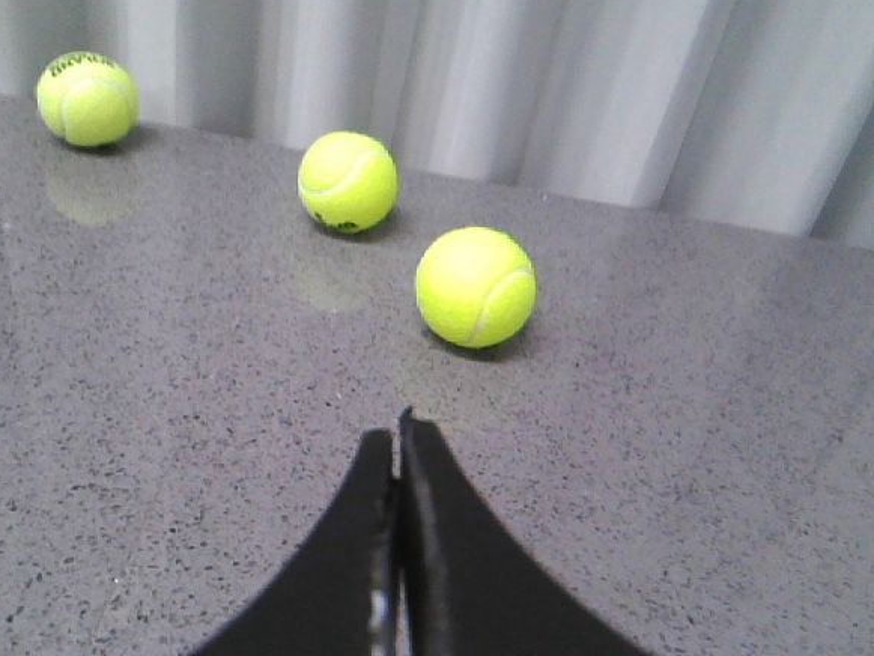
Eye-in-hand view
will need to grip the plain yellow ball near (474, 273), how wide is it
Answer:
6.5 cm wide.
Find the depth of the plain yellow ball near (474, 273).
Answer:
Close to 38.7 cm.
